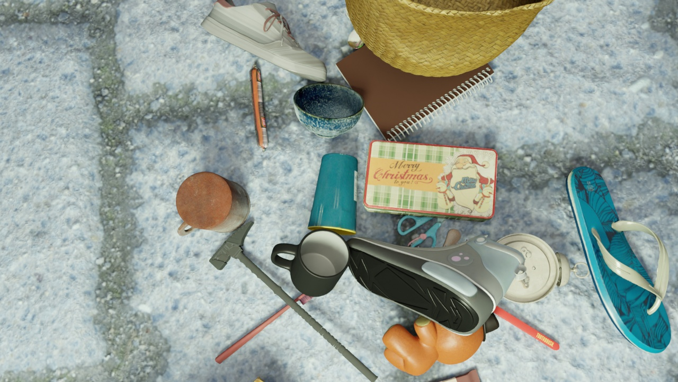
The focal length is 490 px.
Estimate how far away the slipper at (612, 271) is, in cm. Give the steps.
Opposite edges: (595, 170), (647, 351)
Physical span across the view ≈ 27.9 cm
Apparent span = sqrt((647 - 595)^2 + (351 - 170)^2) = 188 px
Depth = focal length * physical span / apparent span = 490 * 27.9 / 188 = 72.7 cm
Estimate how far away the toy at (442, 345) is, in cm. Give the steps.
Opposite edges: (384, 356), (484, 326)
Physical span across the view ≈ 15.5 cm
Apparent span = sqrt((484 - 384)^2 + (356 - 326)^2) = 104 px
Depth = focal length * physical span / apparent span = 490 * 15.5 / 104 = 73.0 cm
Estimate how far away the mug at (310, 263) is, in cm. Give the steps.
Opposite edges: (271, 259), (349, 259)
Physical span across the view ≈ 11.9 cm
Apparent span = 349 - 271 = 78 px
Depth = focal length * physical span / apparent span = 490 * 11.9 / 78 = 74.8 cm
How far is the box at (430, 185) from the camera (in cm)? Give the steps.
Opposite edges: (366, 174), (497, 185)
Physical span across the view ≈ 21.0 cm
Apparent span = sqrt((497 - 366)^2 + (185 - 174)^2) = 131 px
Depth = focal length * physical span / apparent span = 490 * 21.0 / 131 = 78.5 cm
